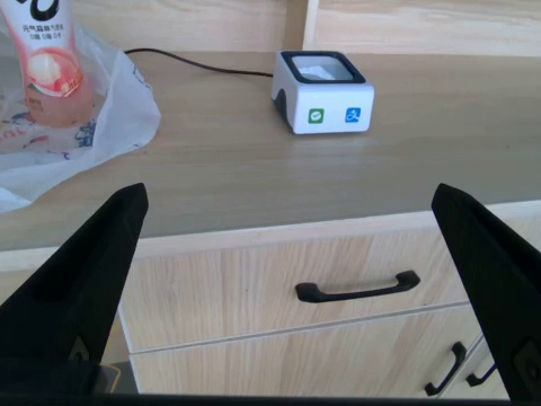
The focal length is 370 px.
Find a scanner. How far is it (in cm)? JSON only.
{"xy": [321, 91], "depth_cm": 39.7}
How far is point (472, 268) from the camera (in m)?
0.10
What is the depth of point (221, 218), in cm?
29.6
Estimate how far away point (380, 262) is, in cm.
35.5
